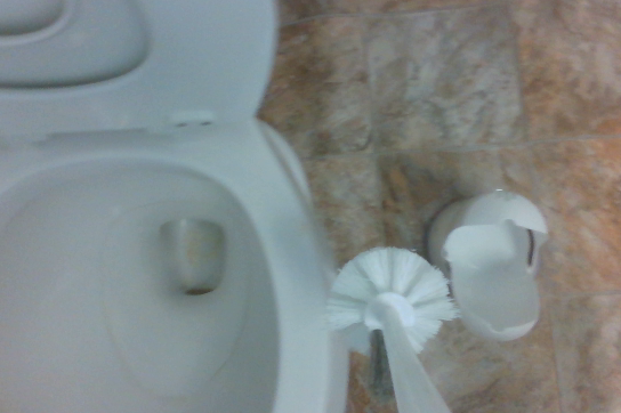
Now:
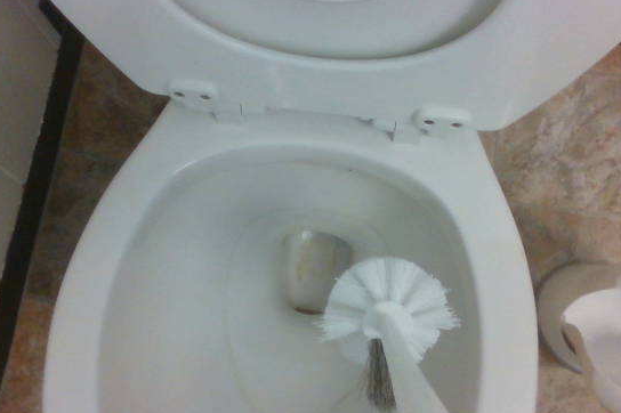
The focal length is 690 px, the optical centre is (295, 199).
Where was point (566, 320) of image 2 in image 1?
[447, 259]
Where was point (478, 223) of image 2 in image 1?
[263, 203]
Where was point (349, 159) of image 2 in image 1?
[146, 164]
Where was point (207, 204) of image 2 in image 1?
[47, 226]
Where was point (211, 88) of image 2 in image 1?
out of view
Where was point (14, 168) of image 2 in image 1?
out of view
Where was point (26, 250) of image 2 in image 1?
out of view
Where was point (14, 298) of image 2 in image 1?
out of view
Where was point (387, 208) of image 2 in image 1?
[217, 196]
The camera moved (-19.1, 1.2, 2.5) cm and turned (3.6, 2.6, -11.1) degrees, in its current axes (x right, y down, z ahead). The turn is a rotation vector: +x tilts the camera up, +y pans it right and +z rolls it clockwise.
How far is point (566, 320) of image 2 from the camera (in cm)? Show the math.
Match in image 1: (447, 259)
Lens distortion: small
Corrected for the turn = (447, 259) rotated by (-3.6, -2.6, 11.1) degrees = (397, 327)
Disparity in x = 397 - 566 = -169 px
Pixels from centre = 397 - 295 = 102 px
Depth = (focal length × move right - pixels from centre × move ahead) / disparity = (690 × (-19.1) - 102 × 2.5) / (-169) = (-13179 - 255) / (-169) = -13434 / (-169) = 79.5 cm
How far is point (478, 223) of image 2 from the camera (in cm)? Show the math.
Match in image 1: (263, 203)
Lens distortion: small
Corrected for the turn = (263, 203) rotated by (-3.6, -2.6, 11.1) degrees = (227, 237)
Disparity in x = 227 - 478 = -251 px
Pixels from centre = 227 - 295 = -68 px
Depth = (focal length × move right - pixels from centre × move ahead) / disparity = (690 × (-19.1) - (-68) × 2.5) / (-251) = (-13179 - (-170)) / (-251) = -13009 / (-251) = 51.8 cm
